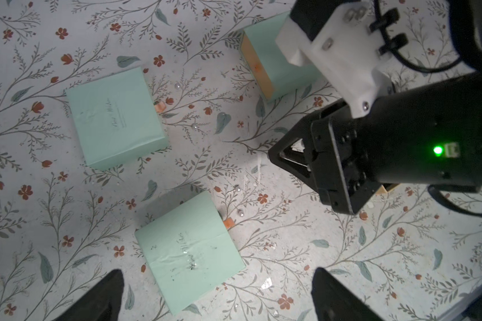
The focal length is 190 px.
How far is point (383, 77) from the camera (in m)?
0.13
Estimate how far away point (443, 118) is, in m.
0.09
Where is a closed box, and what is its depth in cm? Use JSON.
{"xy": [188, 254], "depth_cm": 20.7}
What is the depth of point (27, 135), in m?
0.25
